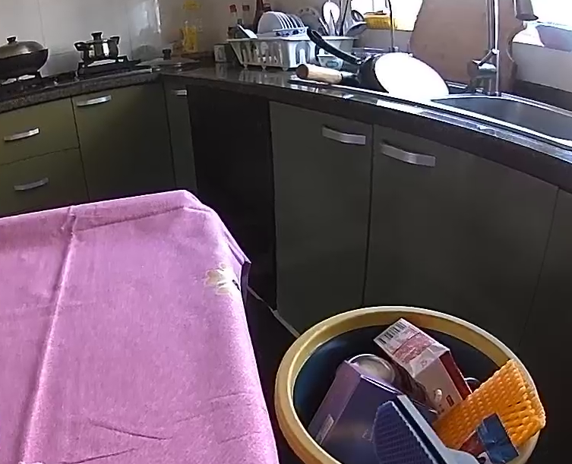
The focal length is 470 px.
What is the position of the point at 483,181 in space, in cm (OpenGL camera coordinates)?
(30.7, 8.1, -67.3)

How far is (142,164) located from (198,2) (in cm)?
104.1

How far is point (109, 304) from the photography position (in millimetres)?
383

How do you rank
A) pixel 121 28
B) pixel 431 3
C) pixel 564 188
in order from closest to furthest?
1. pixel 564 188
2. pixel 431 3
3. pixel 121 28

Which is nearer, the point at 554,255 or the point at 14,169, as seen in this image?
the point at 554,255

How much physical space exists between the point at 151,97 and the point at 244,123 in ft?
2.44

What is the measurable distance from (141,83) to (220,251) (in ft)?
5.19

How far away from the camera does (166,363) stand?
1.035 ft

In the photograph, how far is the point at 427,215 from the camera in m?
0.80

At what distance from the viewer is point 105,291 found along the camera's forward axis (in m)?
0.40

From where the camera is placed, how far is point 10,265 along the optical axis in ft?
1.48

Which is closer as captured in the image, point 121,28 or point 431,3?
point 431,3

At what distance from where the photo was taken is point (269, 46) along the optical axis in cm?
155.0

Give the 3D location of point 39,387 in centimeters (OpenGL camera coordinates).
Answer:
(-16.9, -10.9, -28.0)

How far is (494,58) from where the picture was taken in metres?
1.00

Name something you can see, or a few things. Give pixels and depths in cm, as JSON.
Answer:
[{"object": "tablecloth", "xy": [47, 354], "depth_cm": 31.5}, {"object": "red-and-white carton", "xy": [419, 361], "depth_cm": 36.1}, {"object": "purple box", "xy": [343, 411], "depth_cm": 33.5}, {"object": "round yellow-rimmed bin", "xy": [290, 384], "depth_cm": 36.8}]

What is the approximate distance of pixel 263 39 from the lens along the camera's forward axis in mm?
1555

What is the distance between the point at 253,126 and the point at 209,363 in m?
1.04
